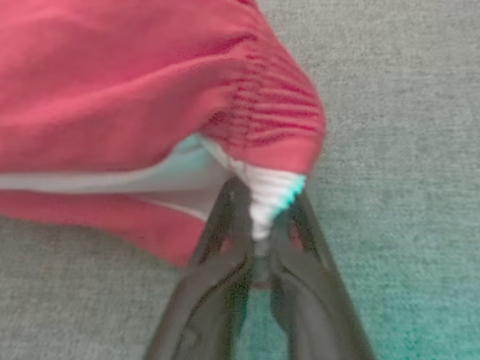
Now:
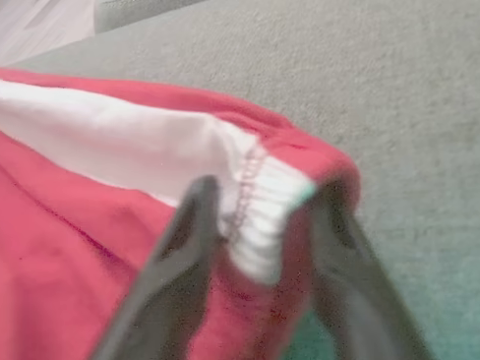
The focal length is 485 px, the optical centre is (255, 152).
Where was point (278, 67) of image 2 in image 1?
out of view
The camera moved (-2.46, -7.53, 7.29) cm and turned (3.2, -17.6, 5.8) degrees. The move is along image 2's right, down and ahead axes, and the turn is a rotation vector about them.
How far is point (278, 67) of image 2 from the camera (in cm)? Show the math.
Same point in image 1: out of view, so can't triangulate
Depth ≈ 19.8 cm
